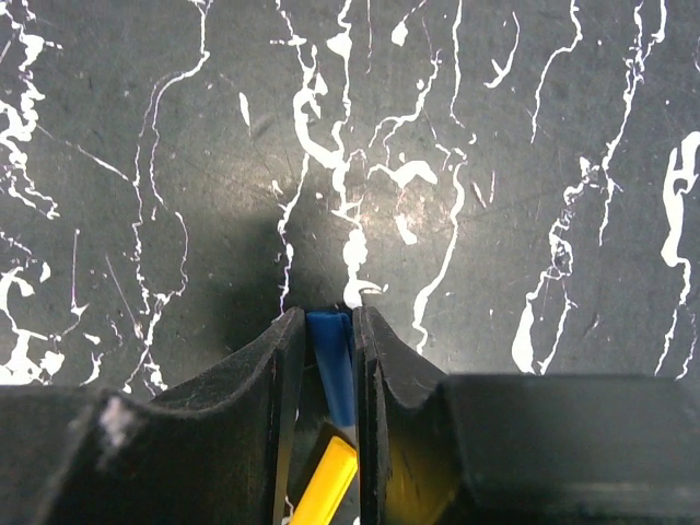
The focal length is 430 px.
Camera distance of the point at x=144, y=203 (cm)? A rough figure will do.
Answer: About 14 cm
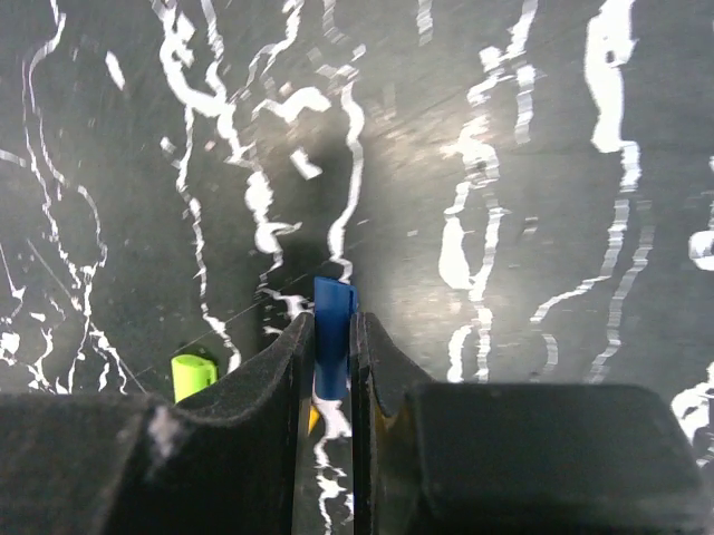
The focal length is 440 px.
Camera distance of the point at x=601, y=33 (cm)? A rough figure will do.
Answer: About 15 cm
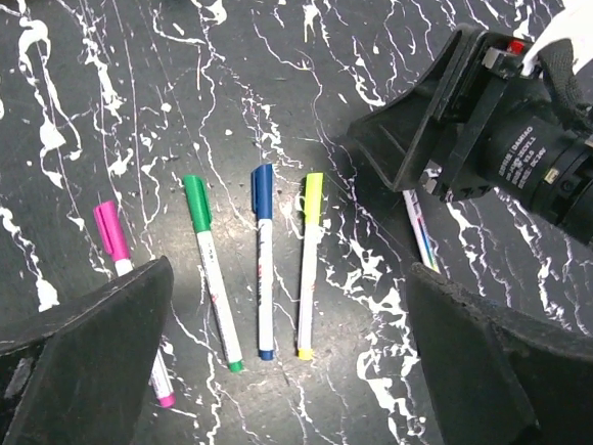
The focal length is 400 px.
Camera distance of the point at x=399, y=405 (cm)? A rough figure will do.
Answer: About 31 cm
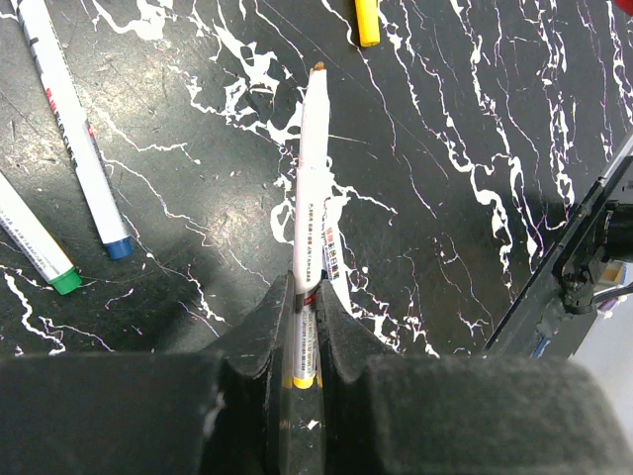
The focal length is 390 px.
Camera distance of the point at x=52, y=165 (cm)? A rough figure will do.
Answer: About 15 cm
